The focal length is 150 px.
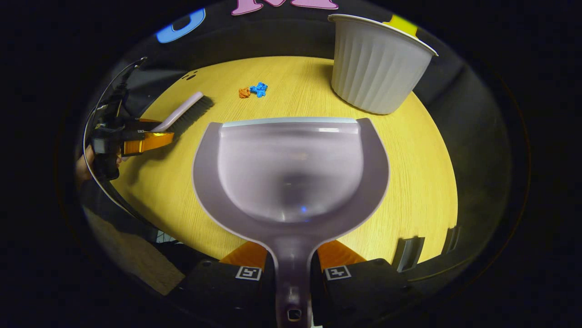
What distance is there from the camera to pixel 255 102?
12.18 inches

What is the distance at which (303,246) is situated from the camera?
0.105 m

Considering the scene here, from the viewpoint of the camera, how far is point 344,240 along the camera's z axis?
0.177 metres

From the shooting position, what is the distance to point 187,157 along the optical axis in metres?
0.249

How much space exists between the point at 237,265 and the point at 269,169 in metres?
0.126

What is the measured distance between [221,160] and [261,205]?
8.6cm

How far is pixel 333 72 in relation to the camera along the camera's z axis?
0.845 ft

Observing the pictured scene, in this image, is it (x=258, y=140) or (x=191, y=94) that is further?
(x=191, y=94)

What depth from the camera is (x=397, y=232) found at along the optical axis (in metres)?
0.171

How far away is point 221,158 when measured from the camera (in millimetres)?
177

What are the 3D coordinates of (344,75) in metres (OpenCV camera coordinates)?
(0.104, -0.206, 0.220)

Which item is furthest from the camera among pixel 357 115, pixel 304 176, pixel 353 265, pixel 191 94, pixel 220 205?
pixel 191 94

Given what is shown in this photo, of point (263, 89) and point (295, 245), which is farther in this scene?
point (263, 89)

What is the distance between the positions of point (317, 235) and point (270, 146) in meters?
0.128

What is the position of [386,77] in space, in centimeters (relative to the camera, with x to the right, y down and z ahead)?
(15.7, -16.9, 15.7)

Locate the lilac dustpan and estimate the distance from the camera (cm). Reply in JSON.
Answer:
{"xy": [291, 168], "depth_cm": 17.5}

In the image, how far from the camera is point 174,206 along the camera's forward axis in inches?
8.03

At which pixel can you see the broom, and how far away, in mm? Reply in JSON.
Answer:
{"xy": [184, 112], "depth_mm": 249}

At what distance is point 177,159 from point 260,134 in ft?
0.742
